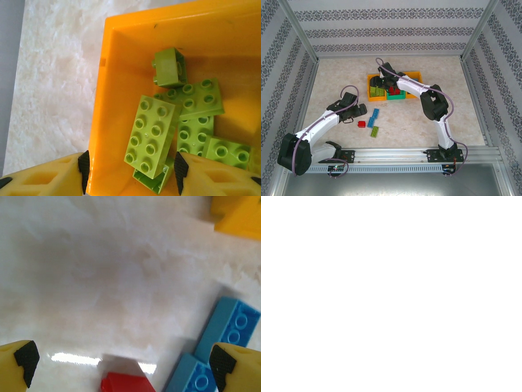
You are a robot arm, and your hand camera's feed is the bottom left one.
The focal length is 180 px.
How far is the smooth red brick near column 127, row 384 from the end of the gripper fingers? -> about 2.7 inches
